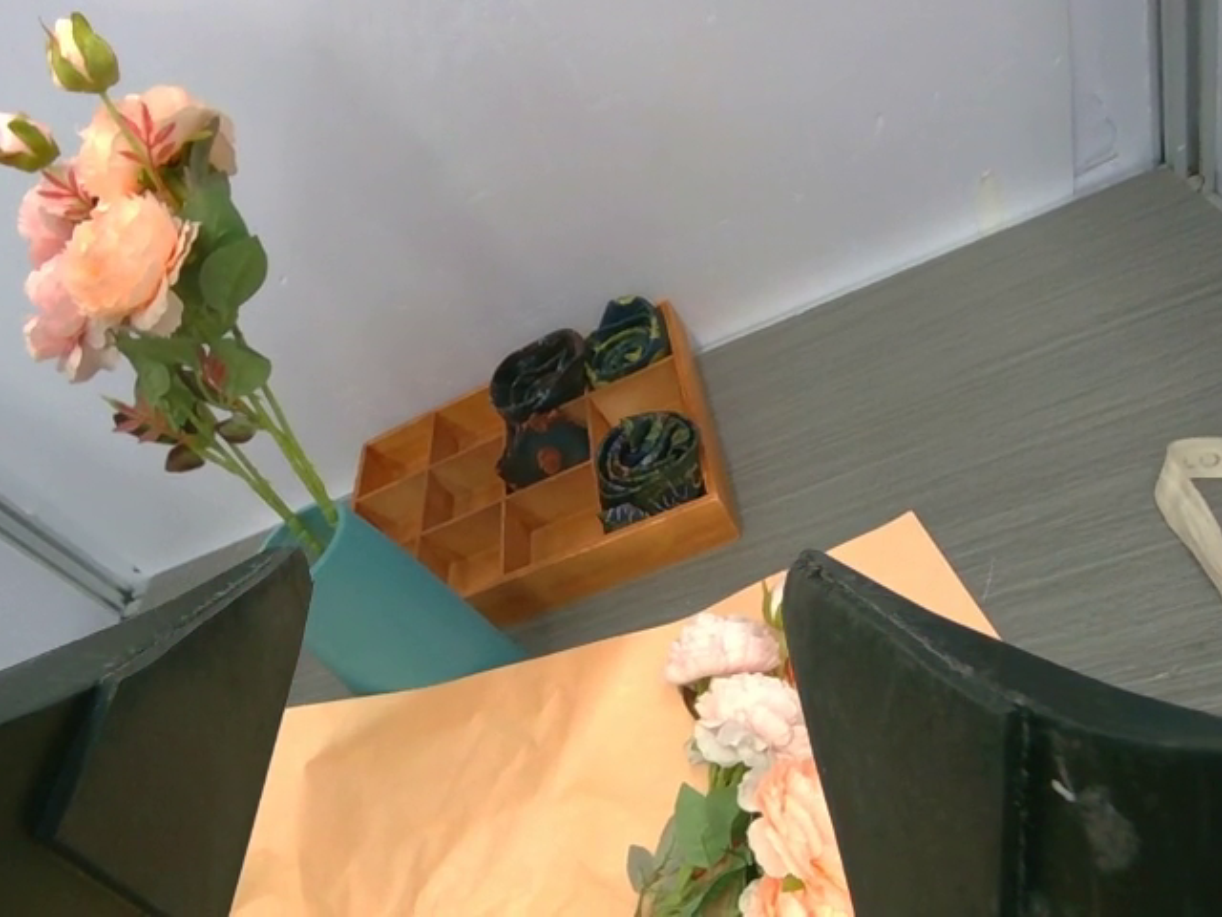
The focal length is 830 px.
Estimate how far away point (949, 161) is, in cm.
65.8
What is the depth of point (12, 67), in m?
0.62
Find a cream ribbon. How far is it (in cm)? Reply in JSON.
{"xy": [1209, 457], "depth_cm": 44.8}
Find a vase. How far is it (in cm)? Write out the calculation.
Pixel: (400, 635)
Edges: (336, 675), (427, 567)
Apparent size = √((427 - 336)² + (675 - 567)²) = 141 px
Actual size ≈ 8.2 cm
Depth = focal length · actual size / apparent size = 830 · 8.2 / 141 = 48.3 cm
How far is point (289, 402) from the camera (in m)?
0.84
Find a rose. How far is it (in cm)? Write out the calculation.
Pixel: (123, 256)
Edges: (114, 323), (136, 197)
Apparent size = √((136 - 114)² + (323 - 197)²) = 128 px
Actual size ≈ 5.9 cm
Depth = focal length · actual size / apparent size = 830 · 5.9 / 128 = 38.3 cm
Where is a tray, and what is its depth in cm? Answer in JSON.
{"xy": [522, 553], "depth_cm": 66.0}
